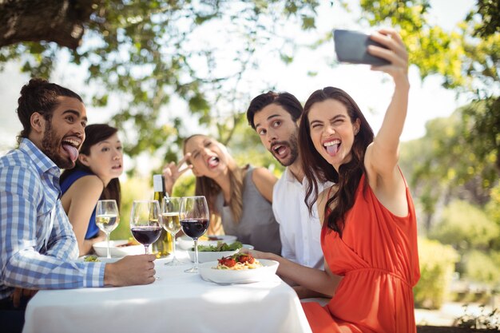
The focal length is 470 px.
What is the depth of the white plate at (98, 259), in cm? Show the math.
Opposite edges: (78, 257), (120, 259)
True size across the view: about 21.8 cm
Size in the image = sqrt((120 - 78)^2 + (259 - 257)^2) = 42 px
Distance from the camera = focal length * true size / size in the image = 470 * 21.8 / 42 = 244.0 cm
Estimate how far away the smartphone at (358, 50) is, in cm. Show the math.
Opposite edges: (334, 42), (388, 48)
True size across the view: about 18.7 cm
Size in the image = sqrt((388 - 334)^2 + (48 - 42)^2) = 54 px
Distance from the camera = focal length * true size / size in the image = 470 * 18.7 / 54 = 162.8 cm
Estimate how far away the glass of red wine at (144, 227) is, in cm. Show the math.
Opposite edges: (145, 200), (145, 254)
True size across the view: about 26.4 cm
Size in the image = 254 - 200 = 54 px
Distance from the camera = focal length * true size / size in the image = 470 * 26.4 / 54 = 229.8 cm
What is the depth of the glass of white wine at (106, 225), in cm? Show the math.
Opposite edges: (107, 199), (107, 258)
True size across the view: about 34.1 cm
Size in the image = 258 - 199 = 59 px
Distance from the camera = focal length * true size / size in the image = 470 * 34.1 / 59 = 271.6 cm
